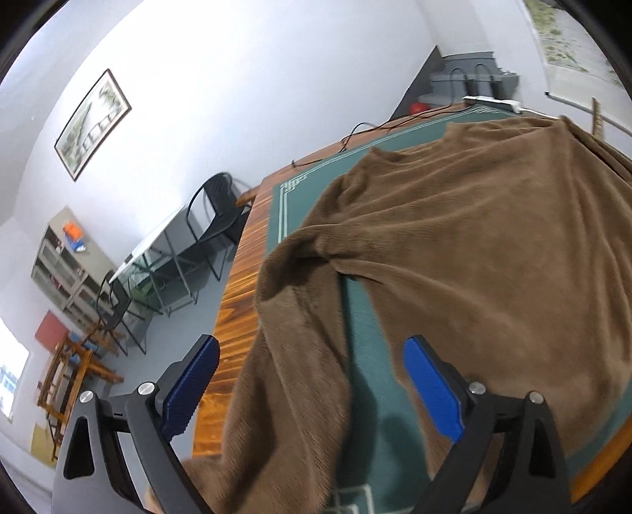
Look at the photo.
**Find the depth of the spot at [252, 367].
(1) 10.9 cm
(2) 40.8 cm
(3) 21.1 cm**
3

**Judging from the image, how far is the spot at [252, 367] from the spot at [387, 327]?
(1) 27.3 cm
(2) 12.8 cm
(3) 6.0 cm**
2

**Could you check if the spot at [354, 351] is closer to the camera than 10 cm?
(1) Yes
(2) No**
2

